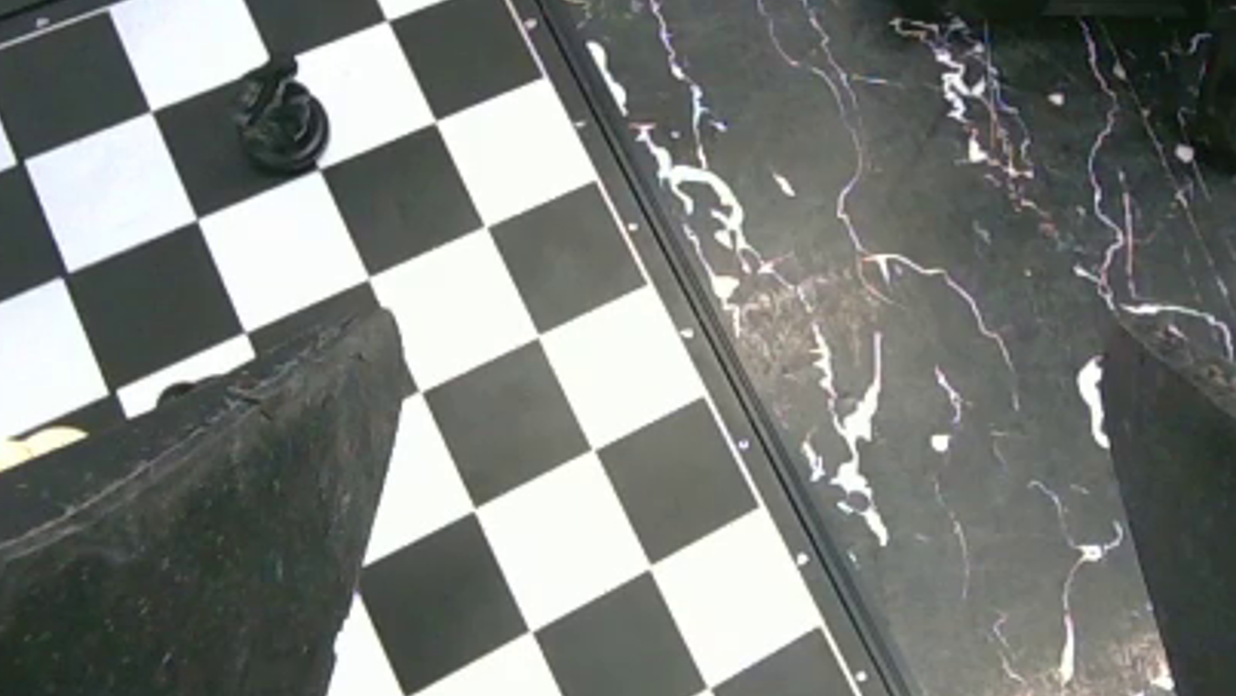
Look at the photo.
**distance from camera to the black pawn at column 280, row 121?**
~12.9 inches

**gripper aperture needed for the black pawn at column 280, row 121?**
~0.9 inches

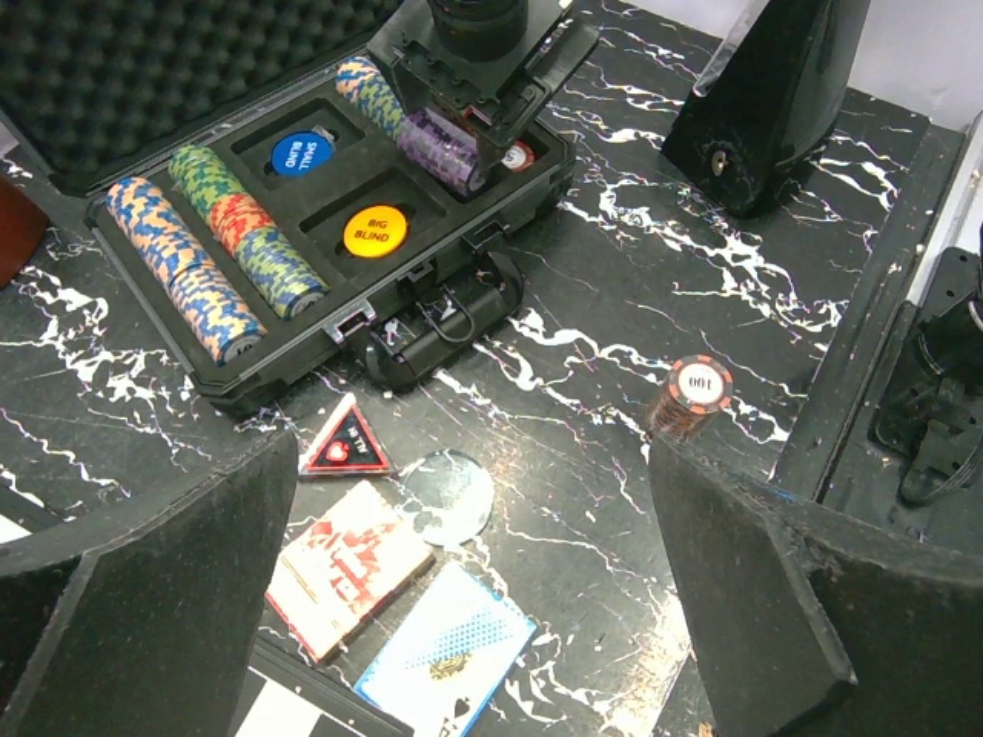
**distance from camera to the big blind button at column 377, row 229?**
~17.9 inches

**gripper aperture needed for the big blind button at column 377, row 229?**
~2.0 inches

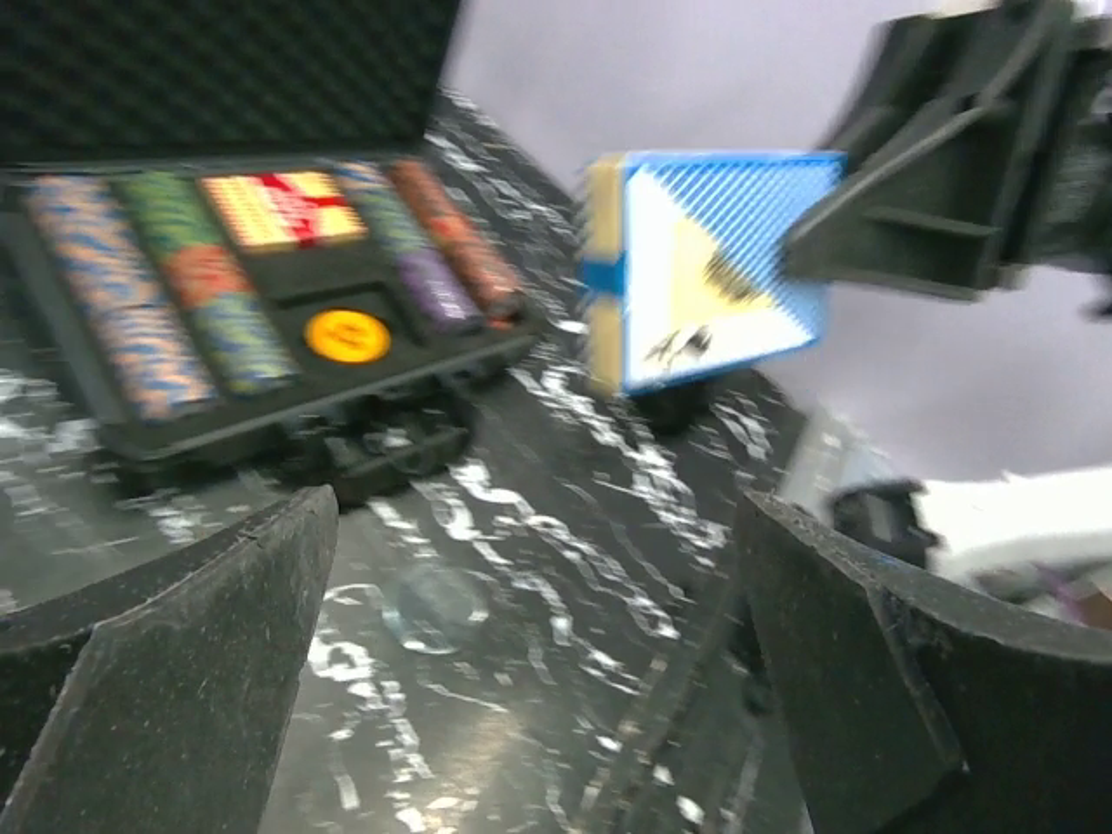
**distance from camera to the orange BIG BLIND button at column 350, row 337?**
~19.1 inches

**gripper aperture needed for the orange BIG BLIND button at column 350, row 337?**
~2.4 inches

